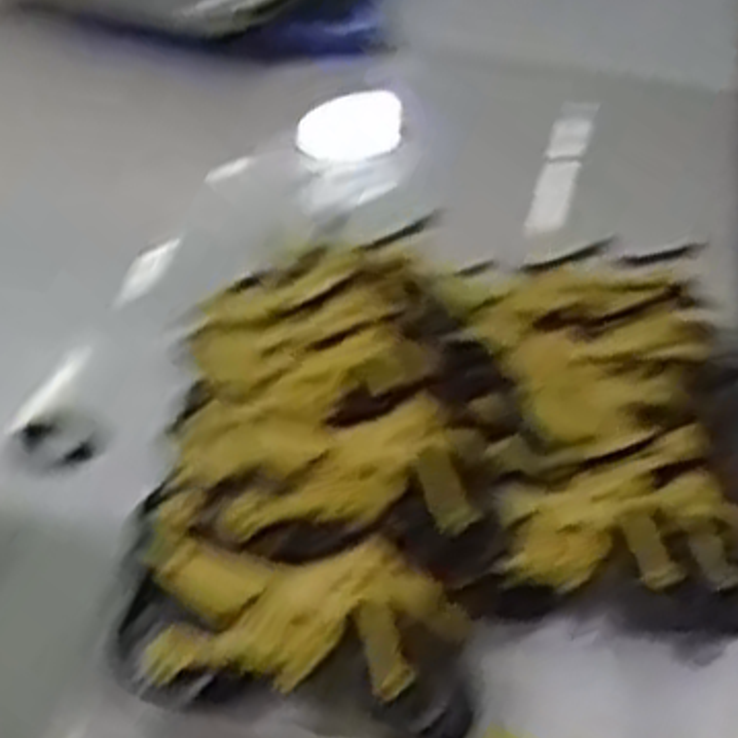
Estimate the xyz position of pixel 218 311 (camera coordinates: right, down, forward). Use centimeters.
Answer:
(-7.3, -2.8, 74.0)

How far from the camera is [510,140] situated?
1639 mm

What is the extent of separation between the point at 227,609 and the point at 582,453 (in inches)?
7.31

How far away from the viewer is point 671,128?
1.38 m

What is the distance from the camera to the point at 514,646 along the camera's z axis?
586 millimetres

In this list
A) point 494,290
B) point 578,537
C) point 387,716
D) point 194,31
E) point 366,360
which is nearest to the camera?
point 387,716

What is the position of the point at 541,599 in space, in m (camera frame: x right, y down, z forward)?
(0.070, 0.093, 0.601)

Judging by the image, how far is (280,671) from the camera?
0.54 m

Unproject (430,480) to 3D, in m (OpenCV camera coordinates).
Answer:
(0.024, 0.044, 0.587)

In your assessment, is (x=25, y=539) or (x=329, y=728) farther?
(x=25, y=539)

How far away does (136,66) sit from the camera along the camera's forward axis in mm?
1248

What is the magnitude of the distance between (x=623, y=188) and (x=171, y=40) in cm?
55.1

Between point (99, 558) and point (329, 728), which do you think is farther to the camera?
point (99, 558)

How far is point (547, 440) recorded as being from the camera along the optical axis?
0.67 metres

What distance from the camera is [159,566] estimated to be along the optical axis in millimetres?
559

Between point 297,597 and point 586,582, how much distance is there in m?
0.12

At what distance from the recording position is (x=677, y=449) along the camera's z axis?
65.5 centimetres

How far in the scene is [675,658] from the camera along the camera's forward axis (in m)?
0.59

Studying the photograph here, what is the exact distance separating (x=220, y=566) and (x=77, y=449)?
0.608 ft

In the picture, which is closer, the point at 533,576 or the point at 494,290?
the point at 533,576

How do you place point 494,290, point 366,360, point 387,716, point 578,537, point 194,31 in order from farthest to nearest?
point 194,31 → point 494,290 → point 366,360 → point 578,537 → point 387,716

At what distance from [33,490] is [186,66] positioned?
2.042 ft

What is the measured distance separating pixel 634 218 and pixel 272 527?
43.77 inches
